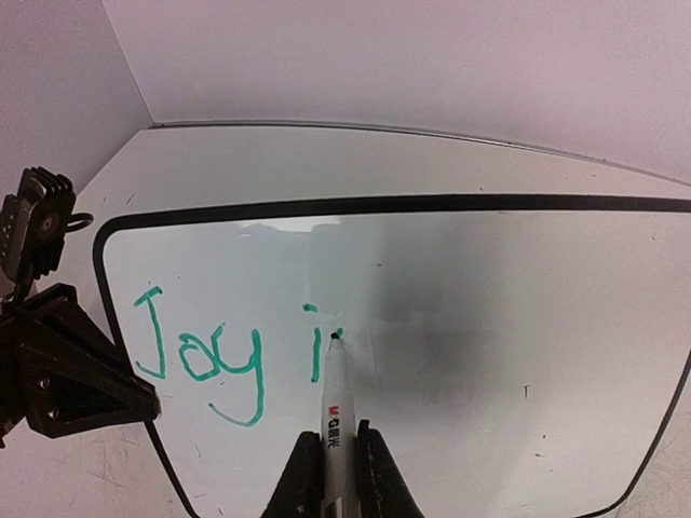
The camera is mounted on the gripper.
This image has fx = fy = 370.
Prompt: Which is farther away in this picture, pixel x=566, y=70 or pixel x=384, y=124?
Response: pixel x=384, y=124

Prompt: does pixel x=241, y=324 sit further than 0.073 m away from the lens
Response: yes

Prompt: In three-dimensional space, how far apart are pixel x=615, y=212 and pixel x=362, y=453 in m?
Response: approx. 0.123 m

